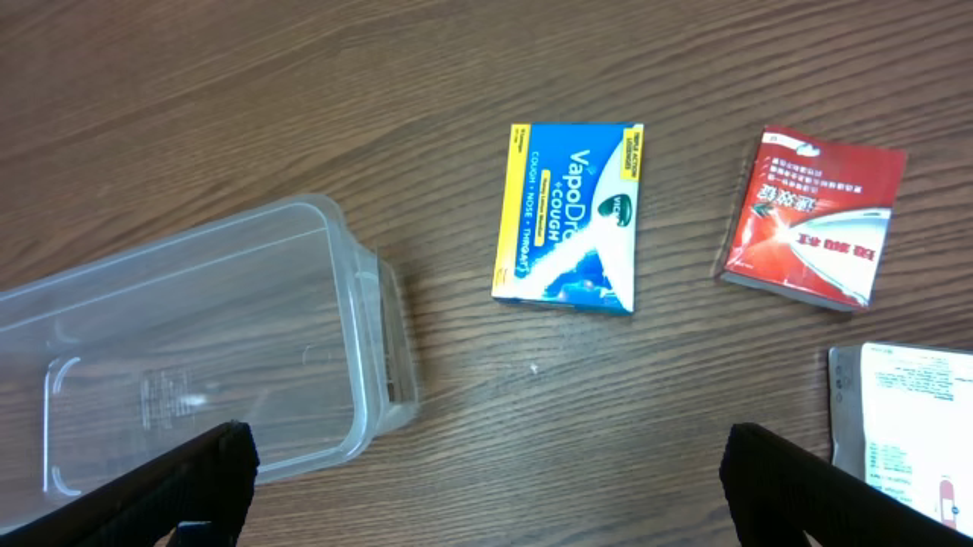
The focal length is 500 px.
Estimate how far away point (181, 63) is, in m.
0.43
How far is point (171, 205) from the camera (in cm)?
39.5
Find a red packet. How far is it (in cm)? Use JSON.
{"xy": [812, 227], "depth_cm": 25.8}
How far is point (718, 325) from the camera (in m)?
0.28
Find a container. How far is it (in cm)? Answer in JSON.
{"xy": [231, 324], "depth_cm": 35.7}
